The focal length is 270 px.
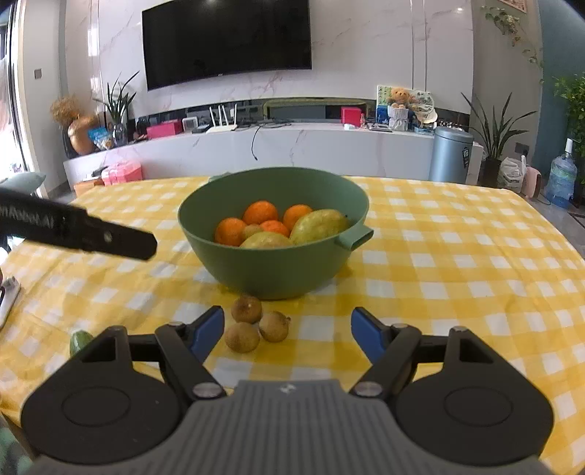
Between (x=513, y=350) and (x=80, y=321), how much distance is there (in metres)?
0.454

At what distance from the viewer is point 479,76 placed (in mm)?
1348

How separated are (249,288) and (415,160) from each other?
166.9cm

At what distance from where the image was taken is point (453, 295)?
25.4cm

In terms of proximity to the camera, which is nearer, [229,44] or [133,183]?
[133,183]

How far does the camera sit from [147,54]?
56.56 inches

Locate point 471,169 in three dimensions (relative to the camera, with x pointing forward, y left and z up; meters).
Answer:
(1.493, -1.223, 0.512)

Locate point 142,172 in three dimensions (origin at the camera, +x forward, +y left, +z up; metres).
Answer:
(1.824, 1.118, 0.558)

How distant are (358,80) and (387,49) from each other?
1.060 ft

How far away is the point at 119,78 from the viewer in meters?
1.613

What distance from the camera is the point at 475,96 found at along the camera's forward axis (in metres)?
1.435

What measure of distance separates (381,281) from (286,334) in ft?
0.402

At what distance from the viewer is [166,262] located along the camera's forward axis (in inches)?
12.74

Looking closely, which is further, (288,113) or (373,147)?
(288,113)

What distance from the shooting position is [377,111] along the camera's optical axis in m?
1.629

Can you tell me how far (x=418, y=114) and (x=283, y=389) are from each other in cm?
194.9

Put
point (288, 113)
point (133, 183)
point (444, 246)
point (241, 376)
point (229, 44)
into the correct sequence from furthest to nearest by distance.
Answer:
point (288, 113), point (229, 44), point (133, 183), point (444, 246), point (241, 376)

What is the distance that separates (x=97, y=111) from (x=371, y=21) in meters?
2.338

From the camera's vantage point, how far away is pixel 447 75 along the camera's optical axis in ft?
4.579

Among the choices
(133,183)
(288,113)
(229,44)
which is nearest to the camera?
(133,183)

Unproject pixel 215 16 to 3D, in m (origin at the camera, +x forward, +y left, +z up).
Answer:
(1.285, 0.489, 1.514)

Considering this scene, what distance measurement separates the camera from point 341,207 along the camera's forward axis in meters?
0.321

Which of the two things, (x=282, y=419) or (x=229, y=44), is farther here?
(x=229, y=44)
